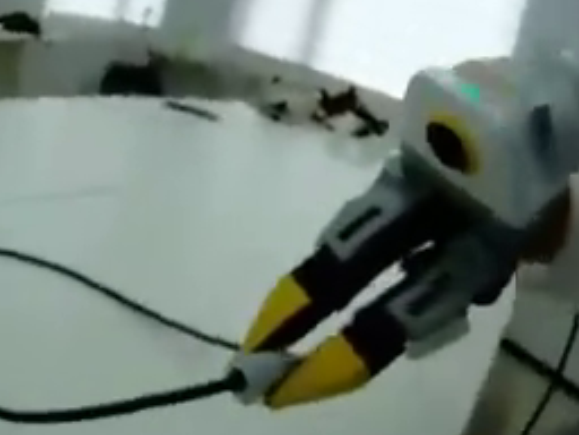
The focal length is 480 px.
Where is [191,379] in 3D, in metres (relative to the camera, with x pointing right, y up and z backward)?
(-0.077, -0.129, -0.362)

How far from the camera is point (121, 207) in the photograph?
62.3 centimetres

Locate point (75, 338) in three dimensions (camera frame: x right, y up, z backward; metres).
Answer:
(-0.175, -0.098, -0.357)

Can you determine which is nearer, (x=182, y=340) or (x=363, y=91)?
(x=182, y=340)

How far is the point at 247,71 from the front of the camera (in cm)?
261.4

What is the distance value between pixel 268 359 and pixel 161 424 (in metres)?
0.149

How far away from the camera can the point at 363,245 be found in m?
0.233

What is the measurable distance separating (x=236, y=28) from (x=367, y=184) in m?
1.872

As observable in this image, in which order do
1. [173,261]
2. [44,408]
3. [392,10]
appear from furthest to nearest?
[392,10] → [173,261] → [44,408]

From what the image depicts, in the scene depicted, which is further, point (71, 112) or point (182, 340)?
point (71, 112)

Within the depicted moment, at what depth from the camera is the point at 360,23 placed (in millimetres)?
2343

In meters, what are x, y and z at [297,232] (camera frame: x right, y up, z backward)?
(0.012, -0.022, -0.739)

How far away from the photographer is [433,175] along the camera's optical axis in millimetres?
226

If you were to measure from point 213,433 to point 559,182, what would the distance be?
27.6 centimetres

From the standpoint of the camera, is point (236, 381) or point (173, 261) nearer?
point (236, 381)

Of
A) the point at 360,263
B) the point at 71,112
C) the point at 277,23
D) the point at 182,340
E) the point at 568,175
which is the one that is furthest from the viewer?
the point at 277,23

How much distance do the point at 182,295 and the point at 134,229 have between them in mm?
146

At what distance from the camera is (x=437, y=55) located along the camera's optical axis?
218.6cm

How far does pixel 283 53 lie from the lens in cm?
258.0

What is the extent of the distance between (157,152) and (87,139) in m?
0.145

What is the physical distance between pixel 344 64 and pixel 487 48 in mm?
752

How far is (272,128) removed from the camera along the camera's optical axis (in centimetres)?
152.7

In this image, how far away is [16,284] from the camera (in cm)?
39.4
